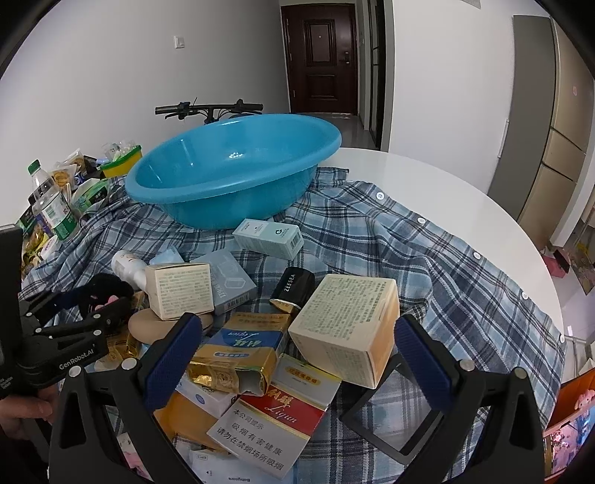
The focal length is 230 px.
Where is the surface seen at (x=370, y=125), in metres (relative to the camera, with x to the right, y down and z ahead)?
(1.067, -1.773, 2.817)

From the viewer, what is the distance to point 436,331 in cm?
18.4

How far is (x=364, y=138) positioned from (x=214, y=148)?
8.897 feet

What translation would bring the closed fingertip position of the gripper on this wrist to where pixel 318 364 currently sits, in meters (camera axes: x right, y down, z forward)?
(0.015, 0.047, 0.022)

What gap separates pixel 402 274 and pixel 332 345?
0.406 feet

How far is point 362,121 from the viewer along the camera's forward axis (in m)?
3.130

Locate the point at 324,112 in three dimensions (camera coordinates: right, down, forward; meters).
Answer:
(0.505, -2.464, 3.608)

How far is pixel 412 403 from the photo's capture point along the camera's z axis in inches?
5.25

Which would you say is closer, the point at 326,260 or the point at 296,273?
the point at 296,273

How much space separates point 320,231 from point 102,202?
503mm

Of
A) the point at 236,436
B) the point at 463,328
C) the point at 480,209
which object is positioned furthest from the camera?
the point at 480,209

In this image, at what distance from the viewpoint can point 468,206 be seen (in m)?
0.328

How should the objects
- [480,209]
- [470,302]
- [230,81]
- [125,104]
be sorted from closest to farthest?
[470,302] < [480,209] < [125,104] < [230,81]

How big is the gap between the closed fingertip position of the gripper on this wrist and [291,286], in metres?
0.070

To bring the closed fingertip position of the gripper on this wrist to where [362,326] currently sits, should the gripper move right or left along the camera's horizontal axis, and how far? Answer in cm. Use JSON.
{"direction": "right", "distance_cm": 3.7}

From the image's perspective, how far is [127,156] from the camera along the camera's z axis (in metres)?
0.443

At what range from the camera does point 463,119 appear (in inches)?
41.61

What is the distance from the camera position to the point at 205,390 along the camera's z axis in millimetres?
118

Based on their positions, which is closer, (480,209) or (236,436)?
(236,436)

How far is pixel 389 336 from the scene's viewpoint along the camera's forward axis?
13.4cm

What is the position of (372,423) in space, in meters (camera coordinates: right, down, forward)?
(0.057, 0.132, 0.128)

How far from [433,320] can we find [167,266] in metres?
0.249

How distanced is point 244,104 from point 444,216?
0.942 m

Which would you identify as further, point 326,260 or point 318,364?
point 326,260

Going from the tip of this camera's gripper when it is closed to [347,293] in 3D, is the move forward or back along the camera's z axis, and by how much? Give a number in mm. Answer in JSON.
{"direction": "forward", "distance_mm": 20}

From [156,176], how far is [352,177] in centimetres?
35.7

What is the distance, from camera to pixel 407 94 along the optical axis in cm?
107.8
